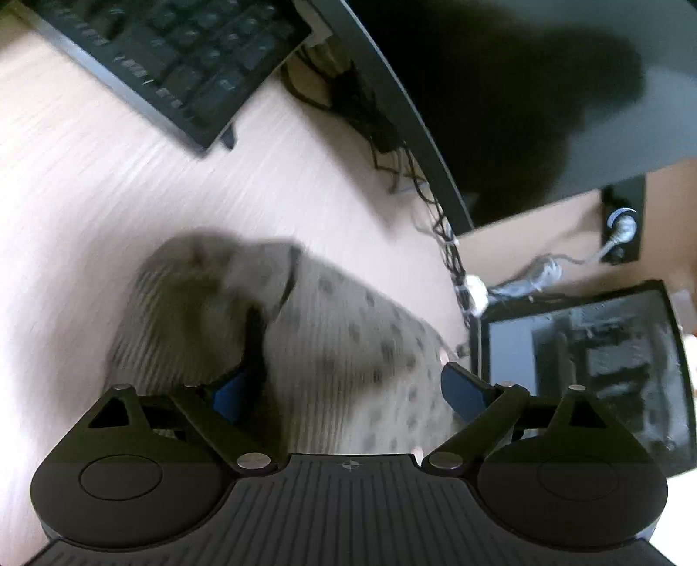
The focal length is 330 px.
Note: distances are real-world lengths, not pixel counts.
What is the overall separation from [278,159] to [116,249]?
141 millimetres

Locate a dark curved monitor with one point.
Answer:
(523,87)

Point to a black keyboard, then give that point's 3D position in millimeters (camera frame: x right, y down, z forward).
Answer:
[174,57], at (-87, -115, 113)

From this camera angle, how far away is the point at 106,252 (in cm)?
11.1

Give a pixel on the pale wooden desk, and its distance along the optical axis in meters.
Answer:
(87, 196), 0.104 meters

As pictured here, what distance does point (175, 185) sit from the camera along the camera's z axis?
148 mm

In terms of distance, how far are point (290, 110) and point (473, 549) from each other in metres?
0.292

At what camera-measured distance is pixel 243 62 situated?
5.62 inches

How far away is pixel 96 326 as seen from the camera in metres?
0.103

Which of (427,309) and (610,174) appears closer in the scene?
(610,174)

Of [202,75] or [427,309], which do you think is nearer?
[202,75]

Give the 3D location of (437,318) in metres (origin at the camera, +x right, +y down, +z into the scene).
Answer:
(0.120, 0.040, 0.438)

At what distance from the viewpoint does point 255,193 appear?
0.652ft

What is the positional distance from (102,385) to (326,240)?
191mm

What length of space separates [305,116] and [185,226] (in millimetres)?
172

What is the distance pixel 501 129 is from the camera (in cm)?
19.0

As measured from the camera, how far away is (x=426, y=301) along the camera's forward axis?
41.2 cm

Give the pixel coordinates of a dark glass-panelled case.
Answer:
(580,362)

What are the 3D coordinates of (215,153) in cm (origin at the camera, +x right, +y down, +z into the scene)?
(-8.1, -8.3, 17.4)

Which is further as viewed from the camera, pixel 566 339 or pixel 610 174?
pixel 566 339

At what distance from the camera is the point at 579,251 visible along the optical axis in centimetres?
50.0
